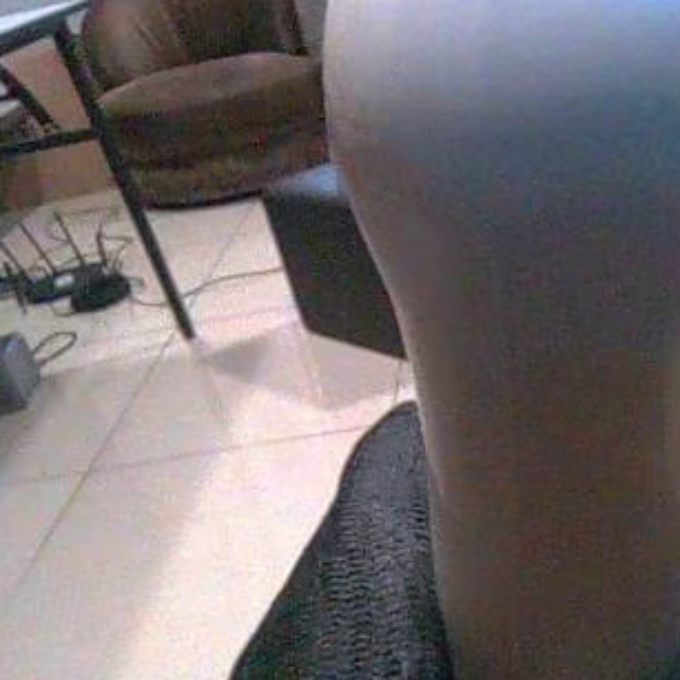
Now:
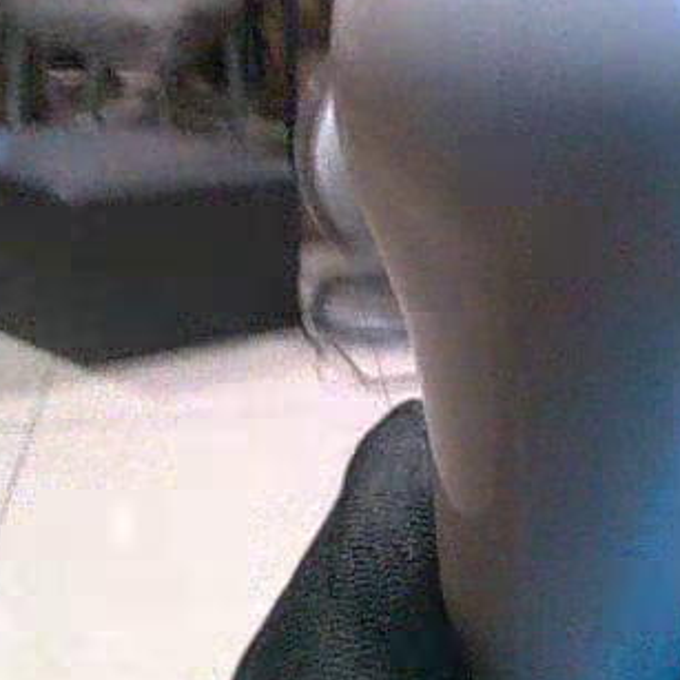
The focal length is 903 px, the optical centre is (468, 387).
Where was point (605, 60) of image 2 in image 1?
moved
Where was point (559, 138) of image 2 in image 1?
moved
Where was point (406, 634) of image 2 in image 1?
on the gripper
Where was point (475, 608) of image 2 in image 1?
on the gripper
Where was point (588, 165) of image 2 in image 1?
moved
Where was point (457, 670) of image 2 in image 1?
on the gripper
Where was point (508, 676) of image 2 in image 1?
on the gripper
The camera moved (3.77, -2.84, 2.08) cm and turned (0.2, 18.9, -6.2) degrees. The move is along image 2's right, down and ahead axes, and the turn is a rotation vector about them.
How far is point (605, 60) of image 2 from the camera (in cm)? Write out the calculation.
In image 1: it moved, so can't triangulate
Depth: about 6.0 cm
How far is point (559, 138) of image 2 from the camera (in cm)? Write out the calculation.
In image 1: it moved, so can't triangulate
Depth: about 6.2 cm
